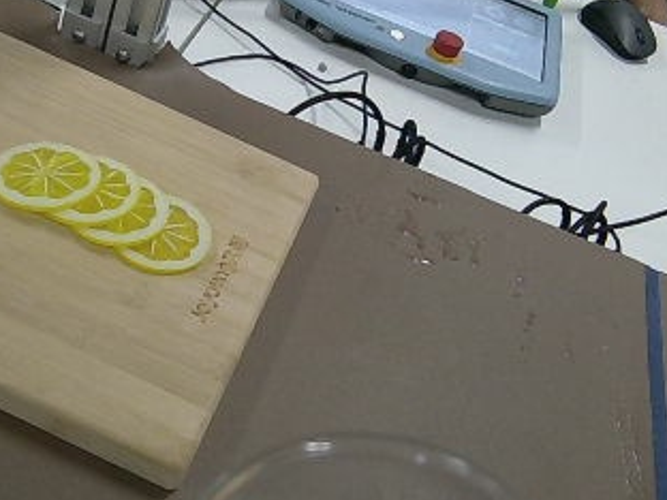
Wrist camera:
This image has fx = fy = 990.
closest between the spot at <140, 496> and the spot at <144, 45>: the spot at <140, 496>
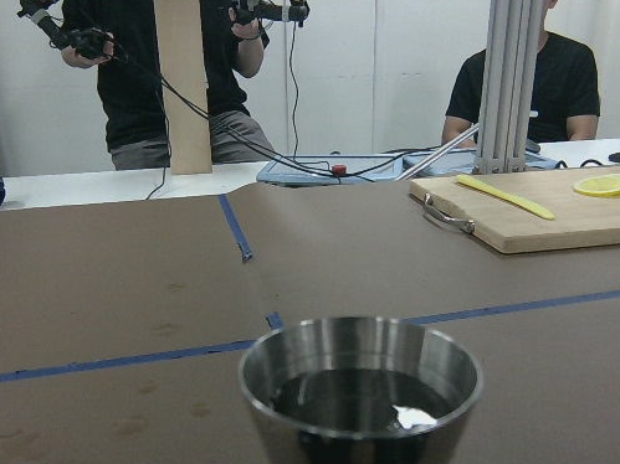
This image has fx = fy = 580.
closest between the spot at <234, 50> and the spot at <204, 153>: the spot at <204, 153>
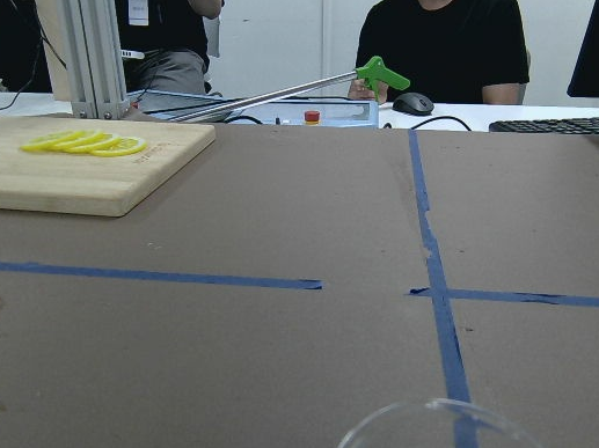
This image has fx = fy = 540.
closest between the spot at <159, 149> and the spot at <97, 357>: the spot at <97, 357>
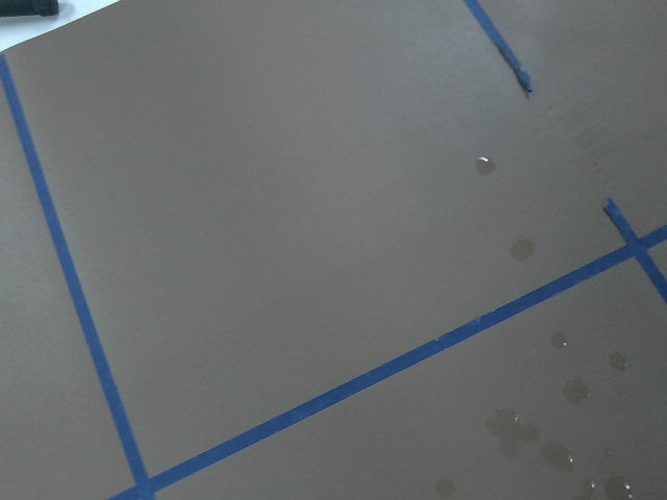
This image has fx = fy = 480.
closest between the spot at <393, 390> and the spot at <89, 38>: the spot at <393, 390>
